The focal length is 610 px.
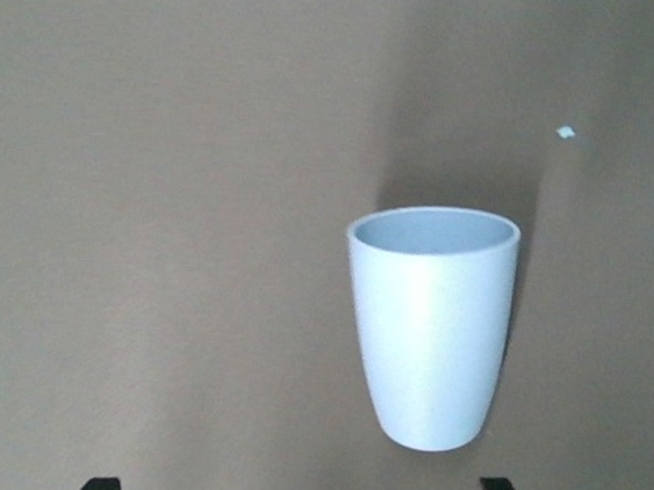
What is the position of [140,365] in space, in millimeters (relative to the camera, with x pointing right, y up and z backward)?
(-107, -69, -343)

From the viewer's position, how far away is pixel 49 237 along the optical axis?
331 millimetres

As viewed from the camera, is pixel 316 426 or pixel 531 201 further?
pixel 316 426

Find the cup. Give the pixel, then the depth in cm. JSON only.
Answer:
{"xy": [432, 327], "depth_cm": 27.8}

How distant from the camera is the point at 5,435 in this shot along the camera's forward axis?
1.170ft

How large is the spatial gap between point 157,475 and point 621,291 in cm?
28.6

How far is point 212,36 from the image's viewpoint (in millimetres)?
306

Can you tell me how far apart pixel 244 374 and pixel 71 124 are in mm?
163

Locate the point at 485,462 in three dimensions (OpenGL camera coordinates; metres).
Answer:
(0.092, -0.126, -0.343)

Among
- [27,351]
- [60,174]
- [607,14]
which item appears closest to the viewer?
[607,14]

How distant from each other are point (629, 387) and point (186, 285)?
25.1 centimetres

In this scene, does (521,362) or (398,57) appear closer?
(398,57)

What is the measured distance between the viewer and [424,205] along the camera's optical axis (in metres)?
0.317

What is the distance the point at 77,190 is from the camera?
325 millimetres

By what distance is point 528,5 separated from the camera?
0.296m

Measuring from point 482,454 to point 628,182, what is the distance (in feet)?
0.554

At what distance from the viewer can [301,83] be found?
1.012ft

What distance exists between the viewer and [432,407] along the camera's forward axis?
303 millimetres
